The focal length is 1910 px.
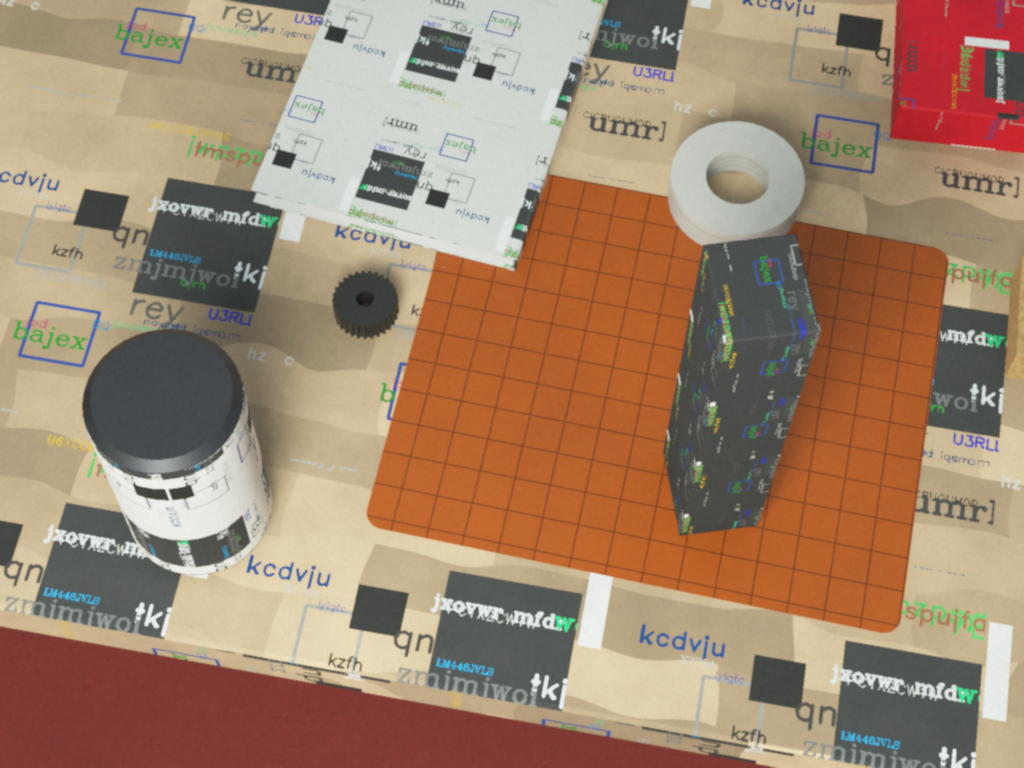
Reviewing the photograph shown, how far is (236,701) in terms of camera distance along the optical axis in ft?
5.777

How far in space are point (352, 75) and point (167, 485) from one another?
0.962 feet

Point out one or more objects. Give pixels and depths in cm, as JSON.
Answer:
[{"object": "can", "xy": [179, 449], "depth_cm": 77.0}, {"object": "box", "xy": [738, 380], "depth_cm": 74.5}]

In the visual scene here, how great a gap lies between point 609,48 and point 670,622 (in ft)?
1.050

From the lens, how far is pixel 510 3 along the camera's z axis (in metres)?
1.008

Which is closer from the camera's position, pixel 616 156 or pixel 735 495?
pixel 735 495

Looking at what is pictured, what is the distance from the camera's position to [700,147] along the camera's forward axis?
96.0 cm

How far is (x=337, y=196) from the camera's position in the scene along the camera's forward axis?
0.953m

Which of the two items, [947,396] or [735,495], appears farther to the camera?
[947,396]

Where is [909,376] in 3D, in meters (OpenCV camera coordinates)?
(0.192, -0.004, 0.925)

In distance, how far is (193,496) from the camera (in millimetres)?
795

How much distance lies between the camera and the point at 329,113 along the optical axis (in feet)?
3.201

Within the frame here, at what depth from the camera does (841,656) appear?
86.1cm

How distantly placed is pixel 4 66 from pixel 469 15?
0.804ft

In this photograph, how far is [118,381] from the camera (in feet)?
2.570

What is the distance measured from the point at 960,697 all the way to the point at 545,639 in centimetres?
18.7

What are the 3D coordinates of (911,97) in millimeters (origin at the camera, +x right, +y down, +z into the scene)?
(201, -144, 963)
